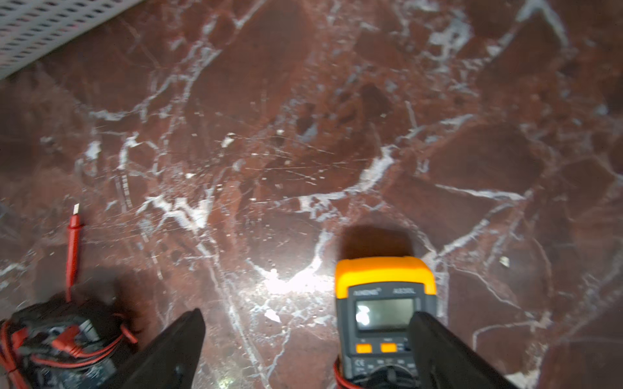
To measure how far the yellow-and-grey multimeter is from the gripper, holding the tape's zero end at the yellow-and-grey multimeter, which way would the tape run as seen from the camera, right or left? Answer: left
If a spotlight crossed the photo starting at the left edge, would it light the white perforated plastic basket at (53, 26) before or after lighting the centre? Answer: before
